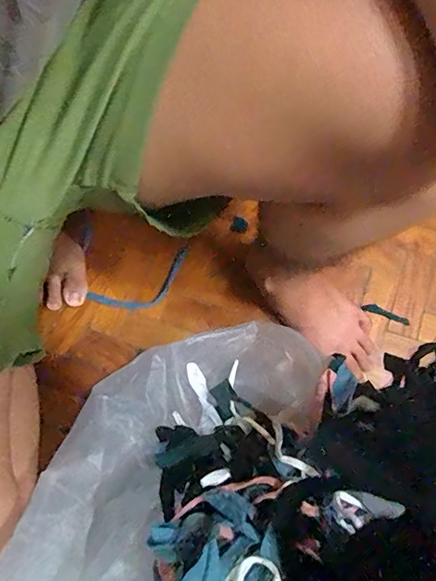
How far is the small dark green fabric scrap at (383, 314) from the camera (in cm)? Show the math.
Opposite edges: (361, 305), (409, 321)
Real span: about 7.4 cm
Span in pixels = sqrt((409 - 361)^2 + (321 - 305)^2) = 51 px
Focal length: about 460 px
Depth = focal length * real span / span in pixels = 460 * 7.4 / 51 = 66.7 cm
